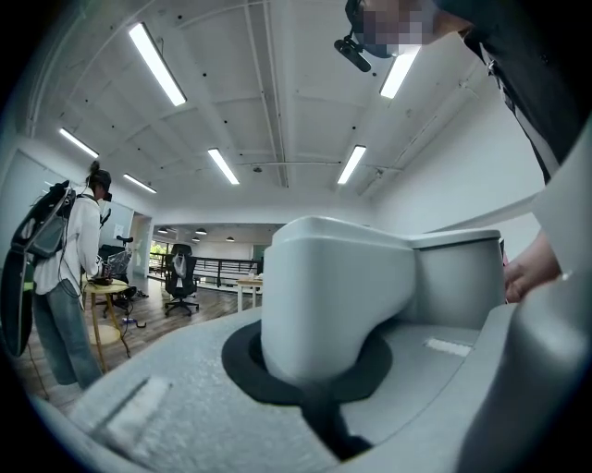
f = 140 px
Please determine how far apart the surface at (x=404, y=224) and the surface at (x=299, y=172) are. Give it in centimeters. 292 cm
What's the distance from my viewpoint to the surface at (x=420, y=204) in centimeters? 226 cm
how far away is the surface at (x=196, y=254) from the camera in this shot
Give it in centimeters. 506 cm
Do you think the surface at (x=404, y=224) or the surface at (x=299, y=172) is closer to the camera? the surface at (x=404, y=224)
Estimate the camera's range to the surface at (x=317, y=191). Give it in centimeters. 427 cm
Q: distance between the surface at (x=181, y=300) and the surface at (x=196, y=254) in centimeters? 396 cm
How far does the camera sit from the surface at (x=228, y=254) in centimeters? 508 cm
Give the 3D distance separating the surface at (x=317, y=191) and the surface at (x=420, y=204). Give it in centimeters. 282 cm
